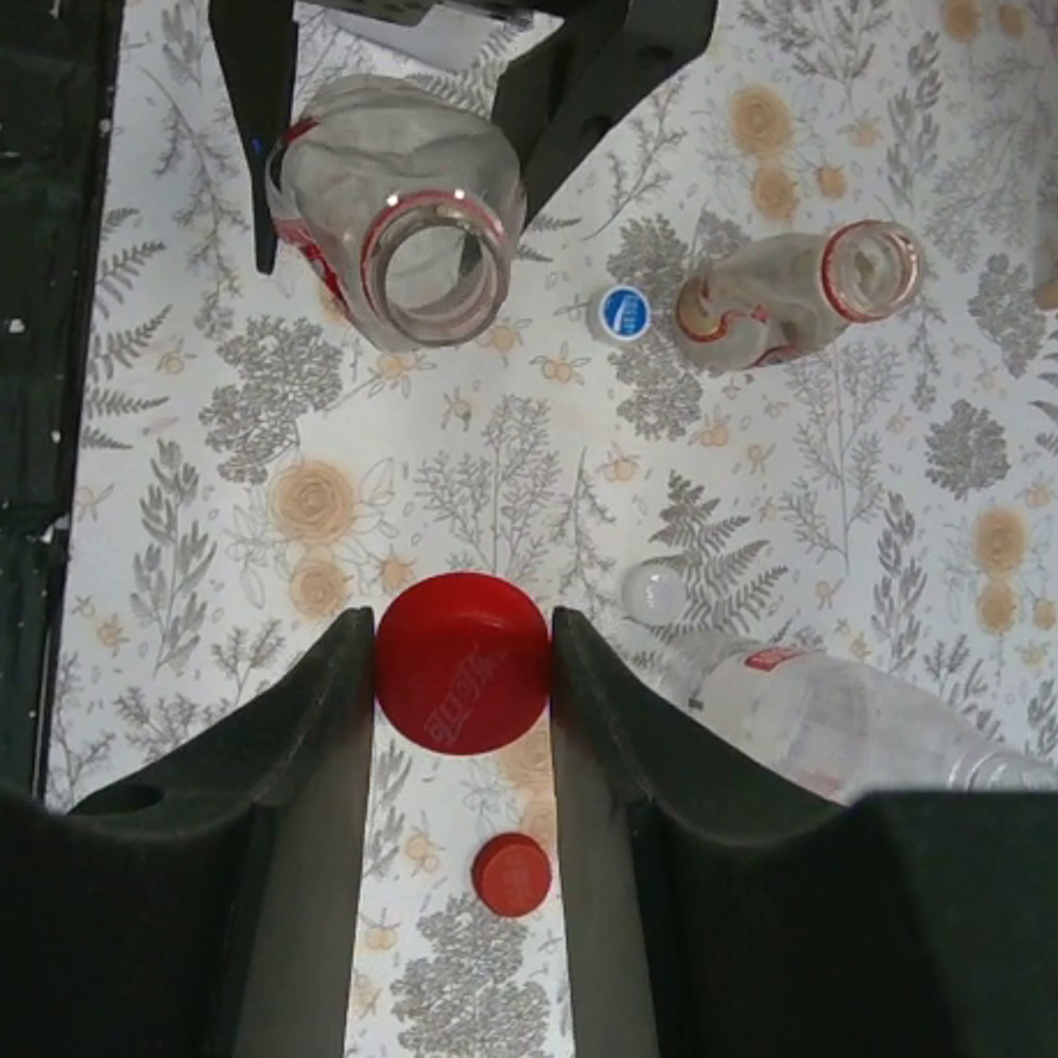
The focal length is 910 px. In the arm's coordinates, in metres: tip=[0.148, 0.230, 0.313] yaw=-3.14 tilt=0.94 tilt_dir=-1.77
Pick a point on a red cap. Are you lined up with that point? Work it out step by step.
Red cap: pixel (460, 641)
Spot straight below the gripper: (466, 630)
Error right in the image ~ -0.003 m
Error up in the image ~ -0.001 m
Image right, in the arm's axes = (cos(yaw), sin(yaw)) = (cos(-3.14), sin(-3.14)) = (-1.000, -0.002)
Image up, in the arm's axes = (-sin(yaw), cos(yaw)) = (0.002, -1.000)
Move = error right * image right + error up * image up = -0.003 * (-1.000, -0.002) + (-0.001) * (0.002, -1.000) = (0.003, 0.001) m
Goal = tip + move = (0.148, 0.230) + (0.003, 0.001) = (0.151, 0.231) m
Length of the move = sqrt(0.003**2 + 0.001**2) = 0.003 m
Lined up (within 0.02 m)? 0.003 < 0.02, so yes
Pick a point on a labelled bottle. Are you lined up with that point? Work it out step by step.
Labelled bottle: pixel (825, 721)
Spot straight below the gripper: (466, 630)
Error right in the image ~ 0.183 m
Error up in the image ~ -0.052 m
Image right, in the arm's axes = (cos(yaw), sin(yaw)) = (cos(-3.14), sin(-3.14)) = (-1.000, -0.002)
Image up, in the arm's axes = (-sin(yaw), cos(yaw)) = (0.002, -1.000)
Move = error right * image right + error up * image up = 0.183 * (-1.000, -0.002) + (-0.052) * (0.002, -1.000) = (-0.183, 0.052) m
Goal = tip + move = (0.148, 0.230) + (-0.183, 0.052) = (-0.035, 0.282) m
Length of the move = sqrt((-0.183)**2 + 0.052**2) = 0.190 m
Lined up (within 0.02 m)? 0.190 >= 0.02, so no
